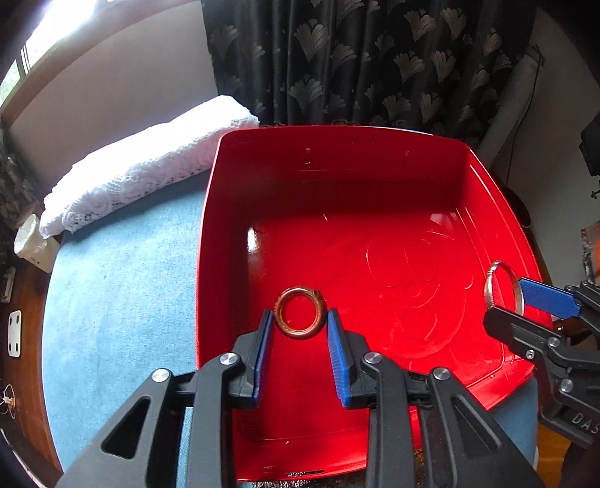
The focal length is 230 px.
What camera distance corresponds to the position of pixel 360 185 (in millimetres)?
226

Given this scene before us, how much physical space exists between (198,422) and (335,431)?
0.120m

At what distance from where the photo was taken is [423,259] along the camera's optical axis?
191 millimetres

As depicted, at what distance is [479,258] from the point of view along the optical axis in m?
0.191

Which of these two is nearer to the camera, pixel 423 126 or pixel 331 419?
pixel 331 419

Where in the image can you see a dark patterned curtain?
[375,56]

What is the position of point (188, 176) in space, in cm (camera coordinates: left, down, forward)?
(12.4, -8.8, 22.3)

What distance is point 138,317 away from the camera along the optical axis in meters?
0.155

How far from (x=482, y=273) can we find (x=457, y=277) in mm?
40

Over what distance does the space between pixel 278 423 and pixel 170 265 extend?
0.503 ft

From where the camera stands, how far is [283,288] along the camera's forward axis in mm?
174

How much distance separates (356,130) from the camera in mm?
176

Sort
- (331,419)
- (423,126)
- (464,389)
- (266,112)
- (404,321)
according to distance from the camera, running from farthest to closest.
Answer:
(423,126), (266,112), (404,321), (331,419), (464,389)

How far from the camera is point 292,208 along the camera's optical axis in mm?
210

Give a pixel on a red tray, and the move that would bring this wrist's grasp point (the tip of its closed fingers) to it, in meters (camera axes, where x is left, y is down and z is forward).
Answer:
(337, 169), offset (-0.037, -0.118, 0.082)

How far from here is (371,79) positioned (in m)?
0.586

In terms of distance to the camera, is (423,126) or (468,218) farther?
(423,126)

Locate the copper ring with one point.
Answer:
(298,312)

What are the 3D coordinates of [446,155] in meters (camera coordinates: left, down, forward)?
(-0.156, -0.106, 0.192)

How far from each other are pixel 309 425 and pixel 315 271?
0.117 m
